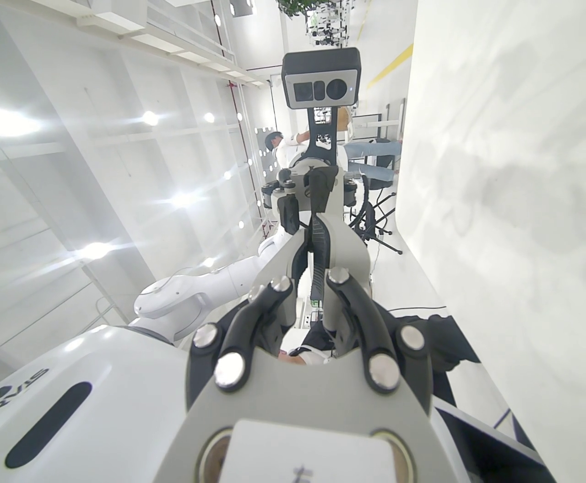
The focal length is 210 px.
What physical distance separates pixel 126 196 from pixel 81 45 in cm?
242.3

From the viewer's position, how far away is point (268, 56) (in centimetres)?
572.0

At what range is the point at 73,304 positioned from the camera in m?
3.418

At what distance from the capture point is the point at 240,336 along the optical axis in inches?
2.65

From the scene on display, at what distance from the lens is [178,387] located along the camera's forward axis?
30.6cm

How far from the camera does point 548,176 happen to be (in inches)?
5.75

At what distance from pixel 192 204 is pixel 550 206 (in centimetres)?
568.9

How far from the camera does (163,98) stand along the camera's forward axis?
4.399 metres

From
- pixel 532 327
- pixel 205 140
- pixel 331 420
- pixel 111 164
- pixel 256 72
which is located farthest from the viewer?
pixel 256 72

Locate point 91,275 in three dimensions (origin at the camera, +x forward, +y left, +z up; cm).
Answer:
(357.0, 382.2, -87.1)

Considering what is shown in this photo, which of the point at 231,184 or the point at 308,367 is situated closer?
the point at 308,367

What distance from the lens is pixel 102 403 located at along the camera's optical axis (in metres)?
0.253

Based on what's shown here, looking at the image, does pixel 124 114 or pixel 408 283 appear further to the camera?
pixel 124 114

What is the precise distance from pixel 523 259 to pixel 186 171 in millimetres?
5735

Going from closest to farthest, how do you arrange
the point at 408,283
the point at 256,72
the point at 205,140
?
the point at 408,283
the point at 205,140
the point at 256,72

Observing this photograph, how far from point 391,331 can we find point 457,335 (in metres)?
0.758

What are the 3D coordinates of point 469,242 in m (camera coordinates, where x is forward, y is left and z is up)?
(0.232, -0.181, -0.019)

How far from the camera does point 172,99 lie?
457.8 cm

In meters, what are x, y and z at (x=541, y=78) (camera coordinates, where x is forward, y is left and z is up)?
(0.149, -0.170, 0.108)

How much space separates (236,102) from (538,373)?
7.878 m

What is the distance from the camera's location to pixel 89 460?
0.704 feet

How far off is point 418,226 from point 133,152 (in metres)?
5.151

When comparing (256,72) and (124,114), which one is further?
(256,72)
